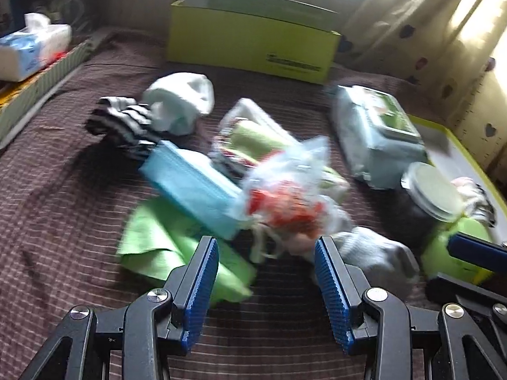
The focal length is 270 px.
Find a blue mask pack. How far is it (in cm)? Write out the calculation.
Location: (190, 184)
Opposite edges: (153, 149), (242, 224)
Size in the image = sqrt((242 - 153)**2 + (224 - 149)**2) = 116 px
Real size ~ 8.6 cm
Depth = focal length * real size / size in the image = 270 * 8.6 / 116 = 20.0 cm
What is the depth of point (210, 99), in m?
0.27
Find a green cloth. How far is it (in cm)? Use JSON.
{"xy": [160, 245], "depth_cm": 15.7}
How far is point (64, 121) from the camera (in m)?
0.24
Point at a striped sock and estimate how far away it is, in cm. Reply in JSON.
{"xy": [124, 127], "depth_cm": 20.3}
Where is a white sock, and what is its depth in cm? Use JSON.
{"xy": [181, 100], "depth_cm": 24.4}
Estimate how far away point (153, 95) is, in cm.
24.5
